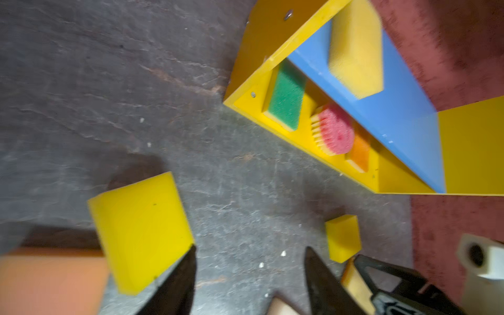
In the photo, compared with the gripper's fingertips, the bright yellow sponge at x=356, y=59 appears higher.
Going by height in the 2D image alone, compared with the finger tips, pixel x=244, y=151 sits higher.
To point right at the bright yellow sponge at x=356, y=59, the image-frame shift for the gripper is up.
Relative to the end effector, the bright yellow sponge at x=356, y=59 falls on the right.
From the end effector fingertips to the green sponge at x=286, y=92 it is 28 cm.
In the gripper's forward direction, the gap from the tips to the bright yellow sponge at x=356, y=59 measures 15 cm.
